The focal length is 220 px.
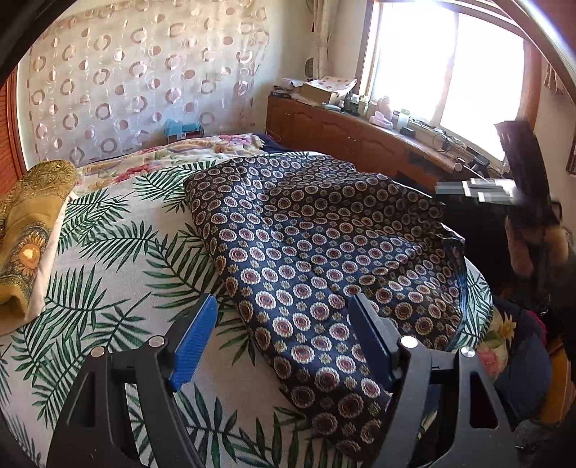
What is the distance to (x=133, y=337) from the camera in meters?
0.13

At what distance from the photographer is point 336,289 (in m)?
0.18

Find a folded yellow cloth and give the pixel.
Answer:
[29, 234]

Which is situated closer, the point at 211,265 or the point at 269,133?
the point at 211,265

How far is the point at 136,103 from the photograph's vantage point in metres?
1.24

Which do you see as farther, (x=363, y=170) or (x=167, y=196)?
(x=363, y=170)

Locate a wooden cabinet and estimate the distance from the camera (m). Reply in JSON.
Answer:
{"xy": [342, 133], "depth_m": 1.407}

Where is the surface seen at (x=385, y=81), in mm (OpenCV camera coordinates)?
(855, -1342, 1351)

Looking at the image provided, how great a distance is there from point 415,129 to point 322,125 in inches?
28.31

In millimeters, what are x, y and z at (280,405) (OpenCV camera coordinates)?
(-2, 109, 120)

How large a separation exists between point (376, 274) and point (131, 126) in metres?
2.01

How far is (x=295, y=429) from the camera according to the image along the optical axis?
0.11 m

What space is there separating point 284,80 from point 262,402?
2259 millimetres

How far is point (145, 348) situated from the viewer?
0.216ft

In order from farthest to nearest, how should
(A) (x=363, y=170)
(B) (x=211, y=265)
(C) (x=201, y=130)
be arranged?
(C) (x=201, y=130) → (A) (x=363, y=170) → (B) (x=211, y=265)

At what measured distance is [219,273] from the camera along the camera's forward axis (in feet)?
0.61

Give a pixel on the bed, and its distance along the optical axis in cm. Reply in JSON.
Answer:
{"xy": [108, 259], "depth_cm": 18.1}

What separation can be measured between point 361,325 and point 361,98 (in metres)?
1.94

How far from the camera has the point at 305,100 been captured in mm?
1580

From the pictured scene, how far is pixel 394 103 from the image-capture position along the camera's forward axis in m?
1.30
